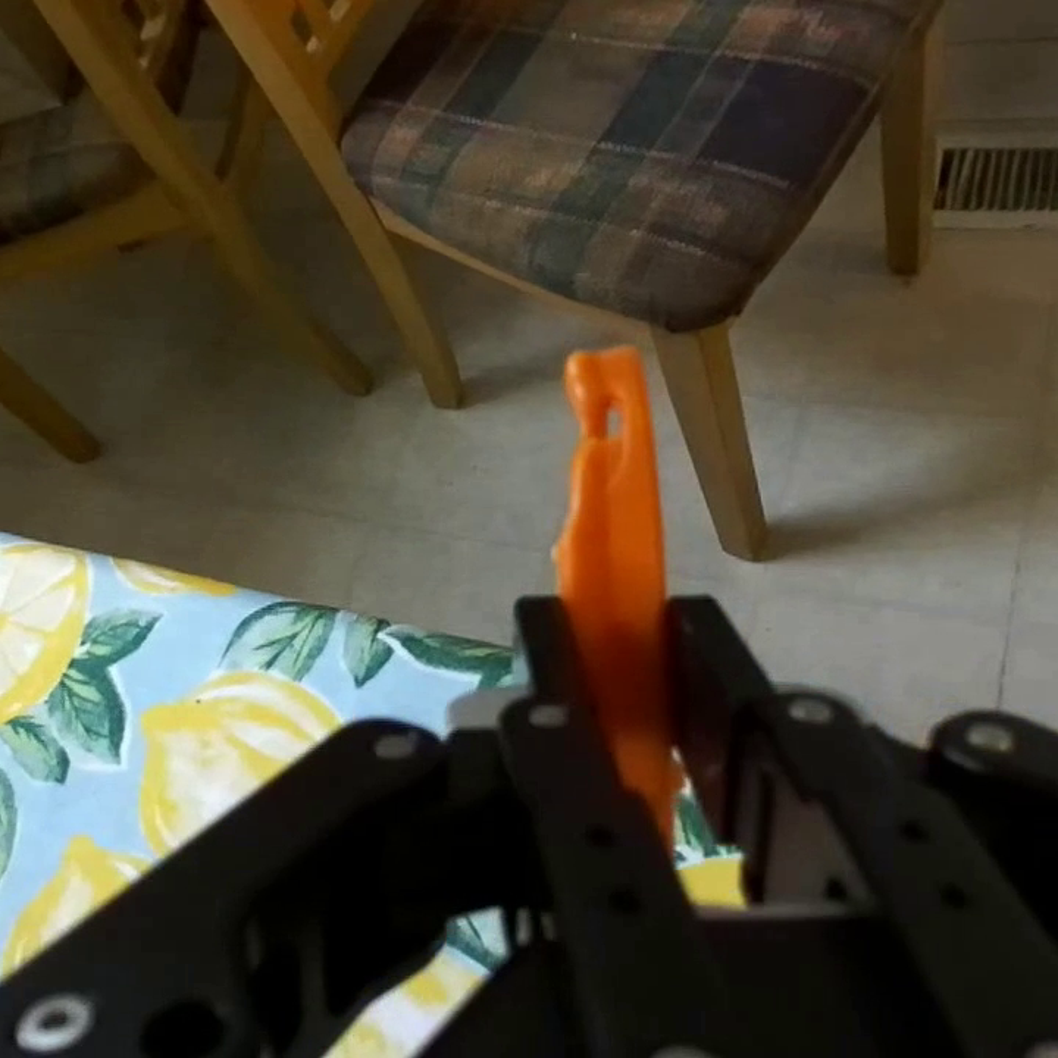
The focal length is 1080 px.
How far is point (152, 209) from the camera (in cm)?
109.5
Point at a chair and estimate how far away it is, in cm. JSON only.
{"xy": [642, 149], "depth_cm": 80.3}
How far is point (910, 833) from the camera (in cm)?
9.7
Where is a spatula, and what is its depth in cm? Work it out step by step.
Location: (616, 498)
Edge pixels: (564, 604), (666, 596)
Size in pixels = √((666 − 564)² + (604 − 596)²) = 102 px
Real size ≈ 1.6 cm
Distance from the camera = focal length × real size / size in pixels = 1080 × 1.6 / 102 = 16.9 cm
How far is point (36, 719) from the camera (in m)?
0.383
